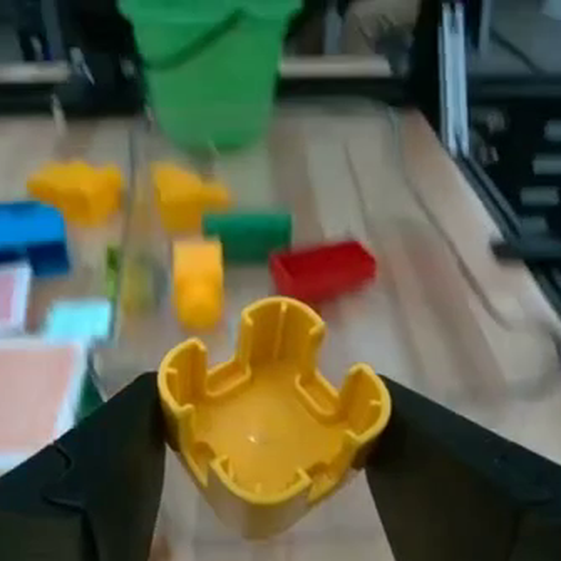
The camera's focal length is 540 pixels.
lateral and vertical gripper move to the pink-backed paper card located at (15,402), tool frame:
11.8 cm left / 9.1 cm down
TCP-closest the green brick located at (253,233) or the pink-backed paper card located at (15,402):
The pink-backed paper card
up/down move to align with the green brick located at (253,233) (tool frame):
2.8 cm down
